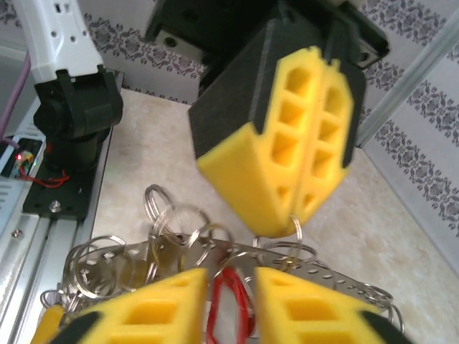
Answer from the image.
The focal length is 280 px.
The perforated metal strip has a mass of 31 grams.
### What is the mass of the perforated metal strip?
The perforated metal strip has a mass of 31 grams.

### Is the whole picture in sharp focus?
No, the picture is rather soft, and the yellow parts along the bottom edge are especially blurry.

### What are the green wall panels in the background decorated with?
The wall panels are not green; they are whitish with bands of dark, ornate patterning.

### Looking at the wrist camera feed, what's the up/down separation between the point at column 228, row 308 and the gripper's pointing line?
Down: 0.224 meters

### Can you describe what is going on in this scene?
A black and yellow robotic gripper part hangs over a pale, mottled surface, near a perforated metal strip with several metal rings around it. Blurry yellow fingers poke in from the bottom edge, with something red between them. On the left is a black and white mechanical part beside metal rails, and patterned wall panels are behind.

